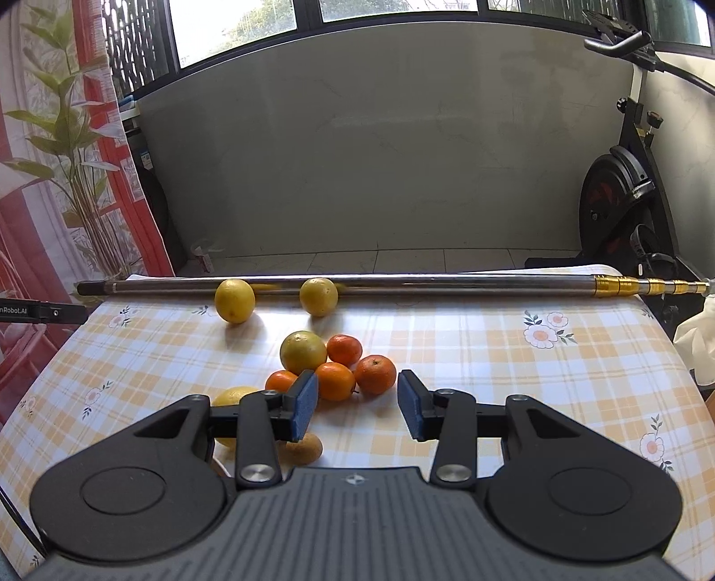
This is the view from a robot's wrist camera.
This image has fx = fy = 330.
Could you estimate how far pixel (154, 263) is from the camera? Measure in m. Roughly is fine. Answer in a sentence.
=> The estimated depth of pixel (154, 263) from the camera is 0.96 m.
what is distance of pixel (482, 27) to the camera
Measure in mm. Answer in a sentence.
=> The estimated depth of pixel (482, 27) from the camera is 859 mm.
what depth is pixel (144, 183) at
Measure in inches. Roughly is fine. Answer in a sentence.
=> Along the camera's viewing axis, pixel (144, 183) is 52 in out.
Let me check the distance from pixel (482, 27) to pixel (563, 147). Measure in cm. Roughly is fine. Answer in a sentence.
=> A straight line from pixel (482, 27) to pixel (563, 147) would be 57 cm long.
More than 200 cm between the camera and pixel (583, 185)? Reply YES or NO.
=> NO
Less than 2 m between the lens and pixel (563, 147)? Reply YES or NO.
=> YES
